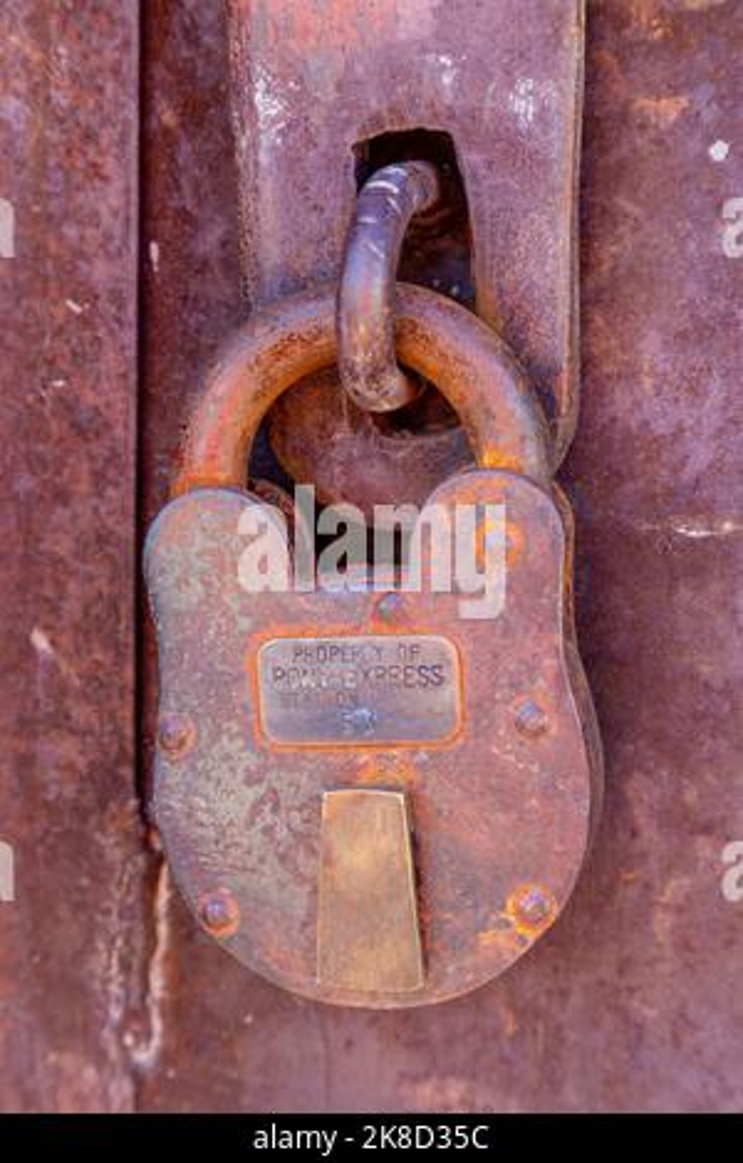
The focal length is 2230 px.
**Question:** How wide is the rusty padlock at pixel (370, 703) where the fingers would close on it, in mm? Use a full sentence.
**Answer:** Width-wise, the rusty padlock at pixel (370, 703) comes in at 86mm.

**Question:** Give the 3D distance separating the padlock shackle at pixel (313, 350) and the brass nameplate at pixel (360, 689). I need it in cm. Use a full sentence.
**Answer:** From the padlock shackle at pixel (313, 350) to the brass nameplate at pixel (360, 689) it is 6.9cm.

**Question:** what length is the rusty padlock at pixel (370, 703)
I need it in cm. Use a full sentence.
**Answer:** The span of the rusty padlock at pixel (370, 703) along its longest direction is 14.5cm.

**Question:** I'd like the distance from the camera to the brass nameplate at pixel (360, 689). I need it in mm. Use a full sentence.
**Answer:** In this image, the depth of the brass nameplate at pixel (360, 689) is roughly 450mm.

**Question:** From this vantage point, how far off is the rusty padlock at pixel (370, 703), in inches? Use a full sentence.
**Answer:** The distance between the lens and the rusty padlock at pixel (370, 703) is 17.7in.

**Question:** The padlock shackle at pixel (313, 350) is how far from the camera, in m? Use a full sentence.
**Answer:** From where the picture was taken, the padlock shackle at pixel (313, 350) is about 0.445m away.

